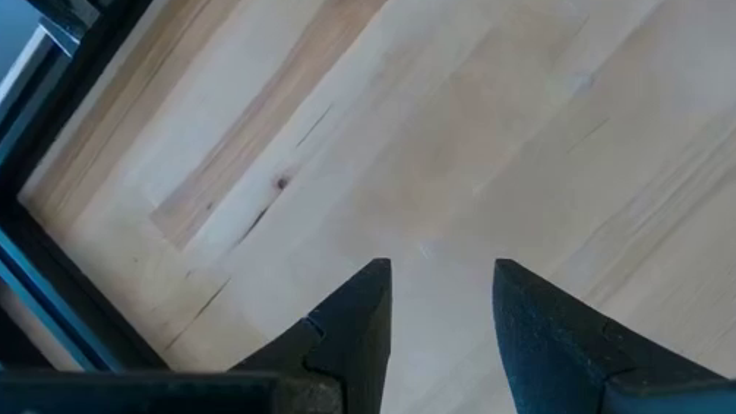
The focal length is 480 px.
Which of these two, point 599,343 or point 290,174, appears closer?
point 599,343

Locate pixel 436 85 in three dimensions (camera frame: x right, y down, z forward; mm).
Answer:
(31, -54, 207)

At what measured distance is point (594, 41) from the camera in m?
0.186

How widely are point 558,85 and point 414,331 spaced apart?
12.5 centimetres

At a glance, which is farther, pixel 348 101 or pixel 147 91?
pixel 147 91

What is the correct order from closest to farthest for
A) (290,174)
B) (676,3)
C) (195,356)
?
(676,3)
(290,174)
(195,356)

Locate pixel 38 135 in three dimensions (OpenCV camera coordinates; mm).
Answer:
(-173, -38, 262)

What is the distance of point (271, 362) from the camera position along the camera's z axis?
62mm

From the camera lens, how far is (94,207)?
26.4cm

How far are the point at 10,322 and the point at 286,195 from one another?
185 mm

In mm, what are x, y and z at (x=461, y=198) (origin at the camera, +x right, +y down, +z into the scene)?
(42, -4, 207)

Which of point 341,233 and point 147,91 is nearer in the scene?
point 341,233

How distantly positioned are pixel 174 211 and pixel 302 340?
203mm

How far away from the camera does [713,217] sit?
0.585 feet

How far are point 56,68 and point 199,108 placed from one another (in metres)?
0.072

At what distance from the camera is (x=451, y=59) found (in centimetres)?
20.4

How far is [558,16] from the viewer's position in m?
0.190

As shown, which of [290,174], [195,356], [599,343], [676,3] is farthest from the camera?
[195,356]

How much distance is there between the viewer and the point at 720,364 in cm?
18.2

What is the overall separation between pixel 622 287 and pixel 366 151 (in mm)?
125

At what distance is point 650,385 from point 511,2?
0.590 ft

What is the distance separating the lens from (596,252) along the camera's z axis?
192mm

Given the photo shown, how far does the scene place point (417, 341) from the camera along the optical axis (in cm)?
21.8
